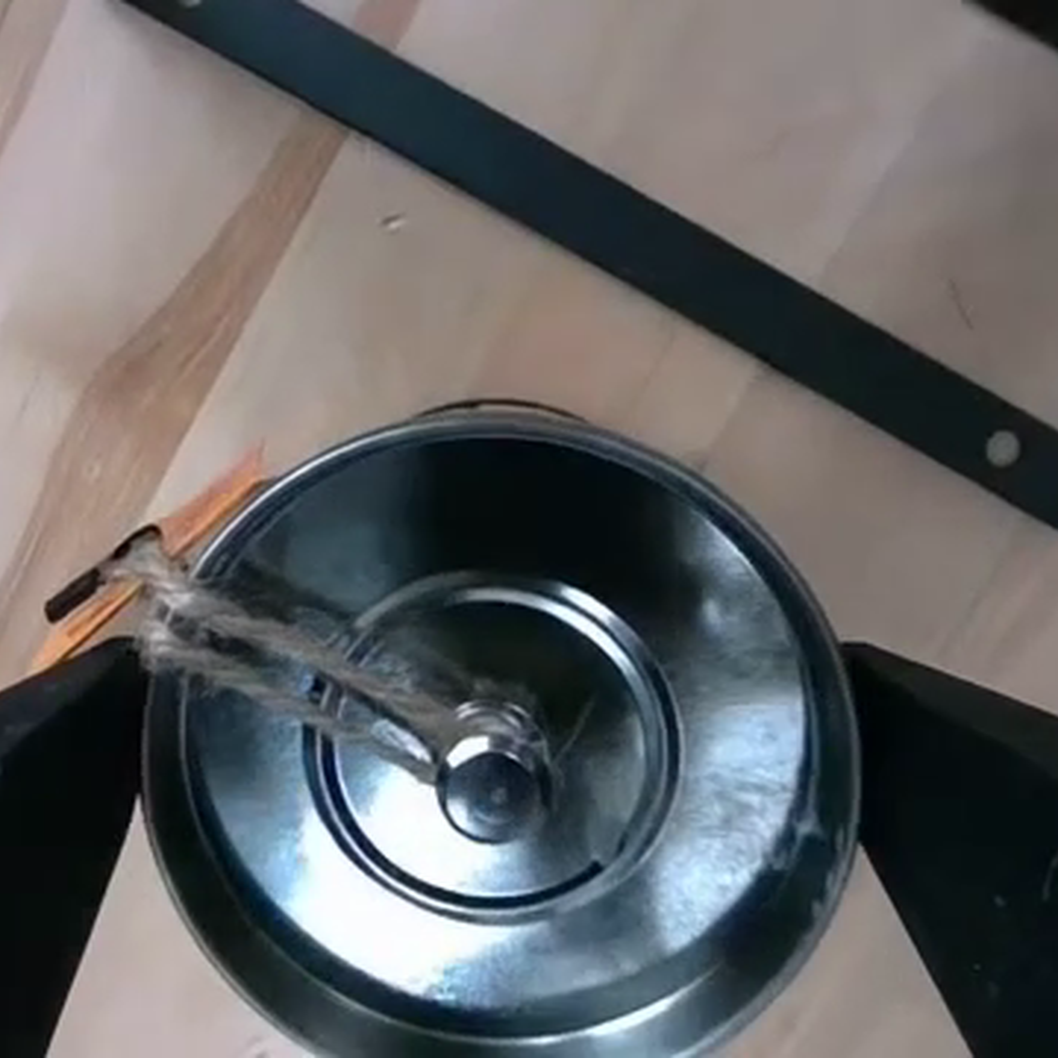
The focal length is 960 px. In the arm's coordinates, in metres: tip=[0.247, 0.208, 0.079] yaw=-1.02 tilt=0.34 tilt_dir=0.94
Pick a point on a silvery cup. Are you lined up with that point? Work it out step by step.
Silvery cup: at (492, 771)
Going straight down, the gripper lands at: (491, 705)
Gap right in the image ≈ 0.001 m
Gap up in the image ≈ -0.003 m
Image right, in the arm's axes = (cos(yaw), sin(yaw)) = (cos(-1.02), sin(-1.02)) = (0.523, -0.852)
Image up, in the arm's axes = (-sin(yaw), cos(yaw)) = (0.852, 0.523)
Move = gap right × image right + gap up × image up = 0.001 × (0.523, -0.852) + (-0.003) × (0.852, 0.523) = (-0.002, -0.002) m
Goal = tip + move = (0.247, 0.208) + (-0.002, -0.002) = (0.245, 0.206) m
Length of the move = √((-0.002)² + (-0.002)²) = 0.003 m
Lined up (within 0.02 m)? 0.003 < 0.02, so yes
